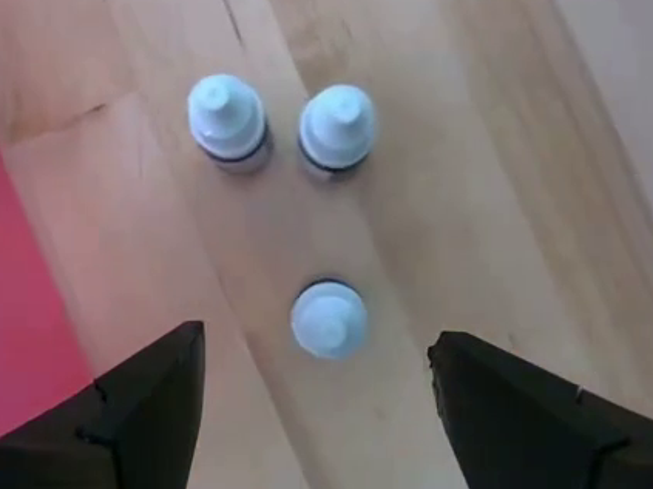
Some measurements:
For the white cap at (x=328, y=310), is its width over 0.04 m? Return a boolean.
False

